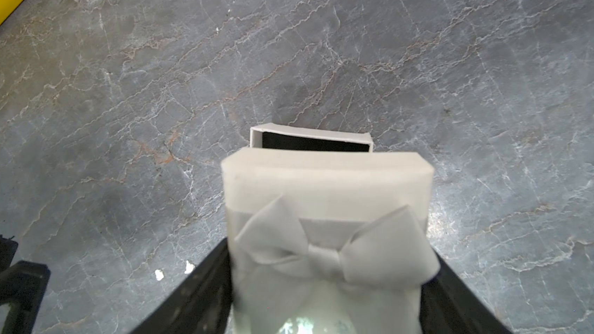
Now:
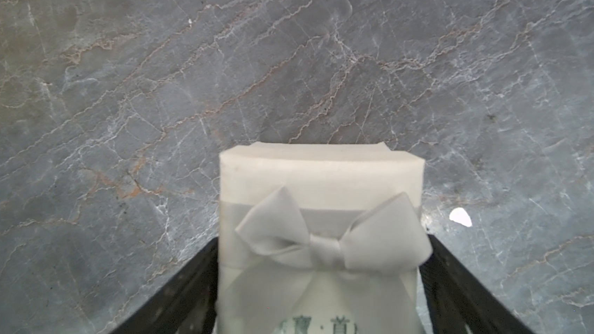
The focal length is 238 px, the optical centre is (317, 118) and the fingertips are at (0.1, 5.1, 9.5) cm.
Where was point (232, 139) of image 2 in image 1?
[245, 121]
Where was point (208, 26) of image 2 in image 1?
[230, 33]
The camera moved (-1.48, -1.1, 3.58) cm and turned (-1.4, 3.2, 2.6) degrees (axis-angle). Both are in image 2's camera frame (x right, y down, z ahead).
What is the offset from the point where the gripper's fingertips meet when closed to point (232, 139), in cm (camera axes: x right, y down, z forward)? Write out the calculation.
Match in image 1: (245, 121)
Lens distortion: small
With the camera's turn undone = (245, 121) rotated by (1.4, -3.2, -2.6) degrees = (230, 119)
Shift in y = 119 - 139 = -20 px
Pixels from centre = 119 - 118 = 1 px
Depth = (focal length * move down - pixels from centre * move ahead) / shift = (238 * (-1.1) - 1 * 3.58) / (-20) = (-261.8 - 3.58) / (-20) = -265.38 / (-20) = 13.3 cm
Right of the camera = (x - centre x) * depth / focal length = (232 - 317) * 13.3 / 238 = -4.8 cm
Down from the camera = (y - centre y) * depth / focal length = (139 - 118) * 13.3 / 238 = 1.2 cm
Offset = (right, down, depth) - fingertips = (-4.8, 1.2, 13.3) - (0.1, 5.1, 9.5) = (-4.9, -3.9, 3.8) cm
Is that point where the fingertips would close? no
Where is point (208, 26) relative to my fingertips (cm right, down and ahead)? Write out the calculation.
Match in image 1: (230, 33)
Lens distortion: small
With the camera's turn undone = (230, 33) rotated by (1.4, -3.2, -2.6) degrees = (210, 29)
Shift in y = 29 - 26 = 3 px, too small to triangulate
Depth: about 13.3 cm
Right of the camera: about -6.1 cm
Down from the camera: about -4.8 cm
Offset = (right, down, depth) - fingertips = (-6.1, -4.8, 13.3) - (0.1, 5.1, 9.5) = (-6.2, -9.9, 3.8) cm
Is that point where the fingertips would close? no
